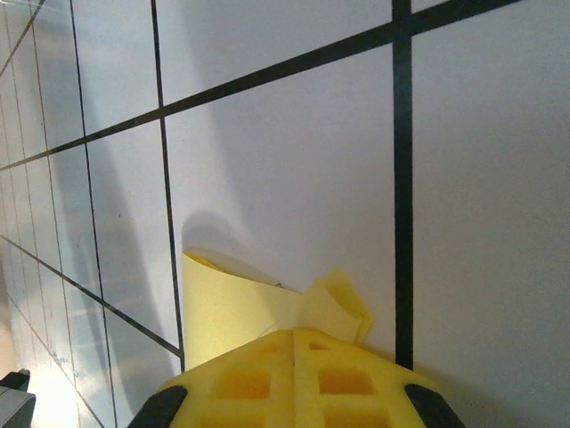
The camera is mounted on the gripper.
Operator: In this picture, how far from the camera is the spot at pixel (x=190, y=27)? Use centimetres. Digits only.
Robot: 11.6
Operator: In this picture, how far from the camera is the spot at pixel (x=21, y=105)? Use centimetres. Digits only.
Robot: 32.9
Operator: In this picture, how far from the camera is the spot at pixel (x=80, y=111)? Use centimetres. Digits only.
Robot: 20.7
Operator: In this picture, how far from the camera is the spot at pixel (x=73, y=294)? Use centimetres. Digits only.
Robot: 27.0
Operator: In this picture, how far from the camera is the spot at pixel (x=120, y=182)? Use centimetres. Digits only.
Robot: 17.5
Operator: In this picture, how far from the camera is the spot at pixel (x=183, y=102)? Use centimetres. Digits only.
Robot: 12.5
